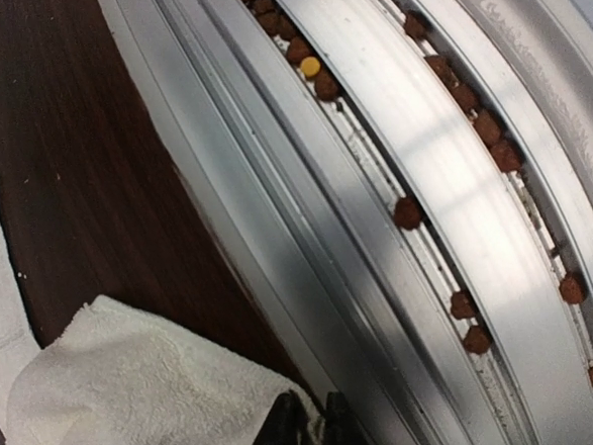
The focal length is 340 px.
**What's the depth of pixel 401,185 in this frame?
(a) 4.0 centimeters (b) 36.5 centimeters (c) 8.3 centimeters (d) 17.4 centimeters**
c

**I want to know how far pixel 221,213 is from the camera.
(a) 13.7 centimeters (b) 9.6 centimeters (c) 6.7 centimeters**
b

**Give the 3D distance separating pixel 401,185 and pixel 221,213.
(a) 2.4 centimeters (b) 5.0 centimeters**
b

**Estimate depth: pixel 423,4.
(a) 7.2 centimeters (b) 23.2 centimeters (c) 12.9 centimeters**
a

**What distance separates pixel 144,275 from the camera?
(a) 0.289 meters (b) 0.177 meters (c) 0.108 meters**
c

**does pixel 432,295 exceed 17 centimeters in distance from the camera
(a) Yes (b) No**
b

